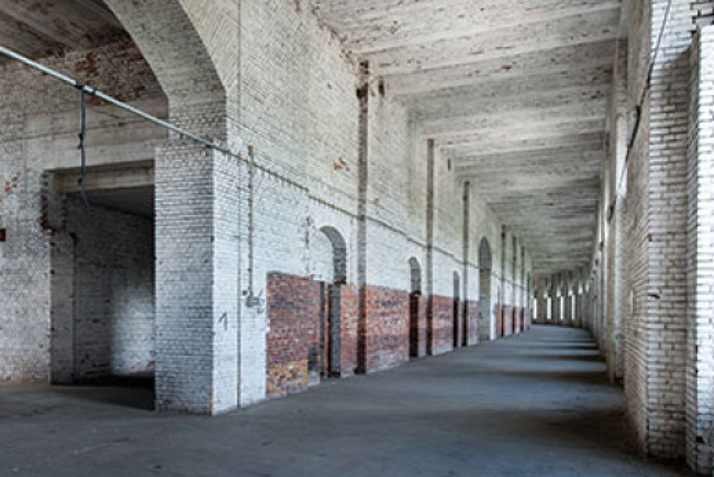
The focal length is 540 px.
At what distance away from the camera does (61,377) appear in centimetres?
960

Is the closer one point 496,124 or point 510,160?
point 496,124

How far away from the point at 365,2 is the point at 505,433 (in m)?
7.41

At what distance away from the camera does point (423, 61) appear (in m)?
11.6

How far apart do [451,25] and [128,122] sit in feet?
19.2

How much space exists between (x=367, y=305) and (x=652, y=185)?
6.94m

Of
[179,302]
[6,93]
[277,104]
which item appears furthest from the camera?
[6,93]

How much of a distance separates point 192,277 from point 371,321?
16.8 ft

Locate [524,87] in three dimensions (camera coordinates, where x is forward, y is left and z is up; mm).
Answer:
(12796, -3899, 3468)

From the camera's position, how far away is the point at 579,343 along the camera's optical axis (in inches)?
827

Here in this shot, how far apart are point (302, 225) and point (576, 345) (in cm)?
1502

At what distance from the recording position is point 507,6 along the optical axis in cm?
957

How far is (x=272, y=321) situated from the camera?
26.6 feet

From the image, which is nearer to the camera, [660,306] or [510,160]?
[660,306]

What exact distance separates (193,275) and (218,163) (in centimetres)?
148

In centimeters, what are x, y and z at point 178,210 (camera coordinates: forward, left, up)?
(728, 233, 35)

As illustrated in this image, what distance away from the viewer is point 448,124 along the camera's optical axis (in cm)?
1502

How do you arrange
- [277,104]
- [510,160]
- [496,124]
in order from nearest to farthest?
[277,104] < [496,124] < [510,160]

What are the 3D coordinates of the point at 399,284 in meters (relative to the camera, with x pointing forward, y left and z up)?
(13.09, -1.03, -1.14)

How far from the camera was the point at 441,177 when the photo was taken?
665 inches

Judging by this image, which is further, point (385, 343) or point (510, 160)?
point (510, 160)

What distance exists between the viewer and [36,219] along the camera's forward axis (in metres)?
9.65

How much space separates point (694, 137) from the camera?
474cm
